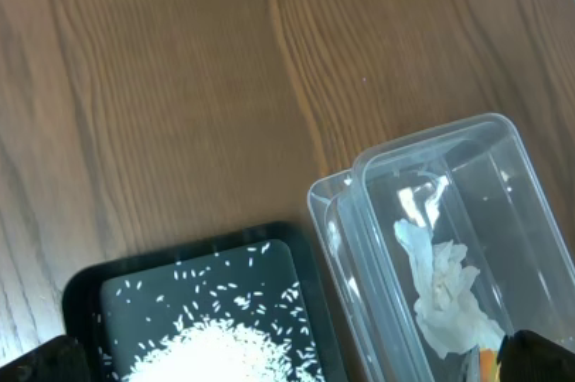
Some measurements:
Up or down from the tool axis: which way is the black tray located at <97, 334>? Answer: down
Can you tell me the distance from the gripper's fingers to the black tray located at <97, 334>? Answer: 31.4cm
